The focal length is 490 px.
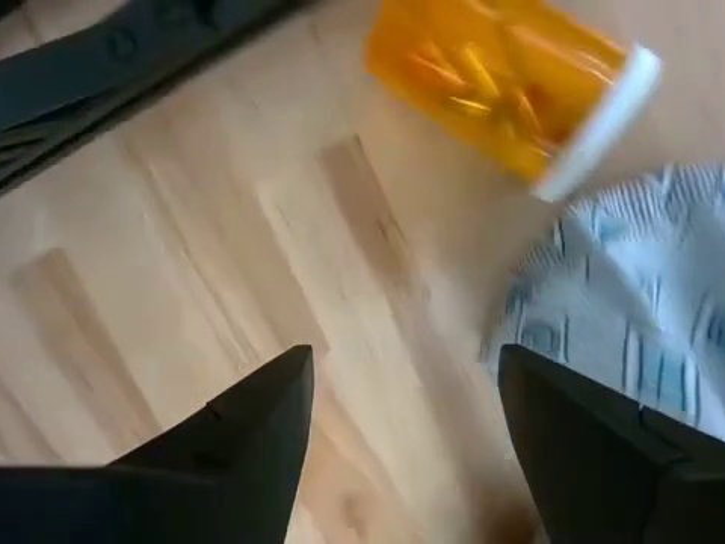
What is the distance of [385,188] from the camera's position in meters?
0.172

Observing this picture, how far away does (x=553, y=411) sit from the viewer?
0.081 metres

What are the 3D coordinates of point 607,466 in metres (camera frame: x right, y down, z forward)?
(0.034, 0.027, 0.067)

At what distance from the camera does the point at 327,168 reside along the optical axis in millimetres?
174

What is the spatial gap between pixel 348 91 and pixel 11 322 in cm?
18.2

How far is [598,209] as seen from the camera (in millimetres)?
144

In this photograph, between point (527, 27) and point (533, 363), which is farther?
point (527, 27)

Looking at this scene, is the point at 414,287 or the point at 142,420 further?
the point at 142,420

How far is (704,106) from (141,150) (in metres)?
0.193

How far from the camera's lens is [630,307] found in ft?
0.444

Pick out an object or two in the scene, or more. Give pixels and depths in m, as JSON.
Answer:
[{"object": "garment", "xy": [692, 302], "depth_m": 0.137}, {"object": "orange pill bottle", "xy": [511, 83], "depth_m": 0.134}]

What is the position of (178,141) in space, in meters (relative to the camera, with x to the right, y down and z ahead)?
(-0.069, -0.049, 0.183)

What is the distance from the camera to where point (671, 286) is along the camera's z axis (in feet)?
0.454

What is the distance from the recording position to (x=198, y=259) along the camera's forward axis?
193 millimetres

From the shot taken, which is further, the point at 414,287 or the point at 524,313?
the point at 414,287

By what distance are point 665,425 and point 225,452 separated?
0.061 metres

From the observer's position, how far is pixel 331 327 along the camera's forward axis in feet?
0.617
